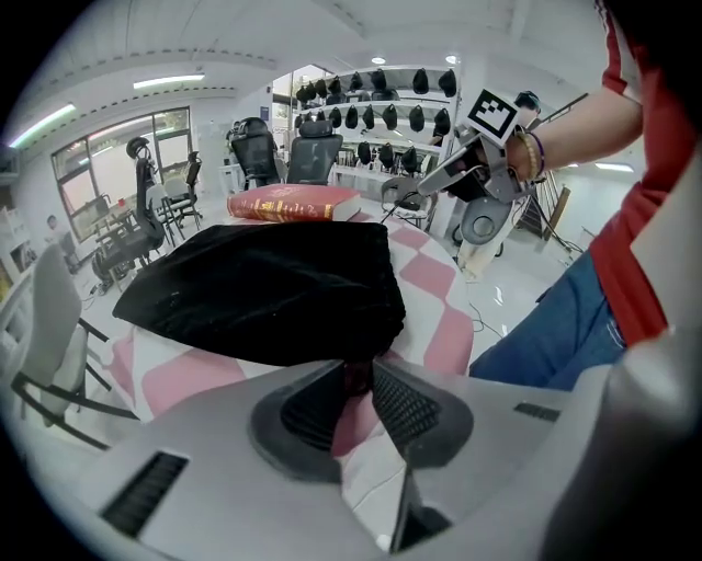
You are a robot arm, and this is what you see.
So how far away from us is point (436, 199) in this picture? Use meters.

I'd say 1.392m.

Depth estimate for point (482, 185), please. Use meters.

Somewhere near 0.217m.

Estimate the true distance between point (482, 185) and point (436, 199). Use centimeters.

My estimate is 142.7cm.

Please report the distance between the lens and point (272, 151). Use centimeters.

106.6cm or so.

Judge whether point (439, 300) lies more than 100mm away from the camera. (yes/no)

yes

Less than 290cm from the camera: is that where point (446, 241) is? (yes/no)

yes

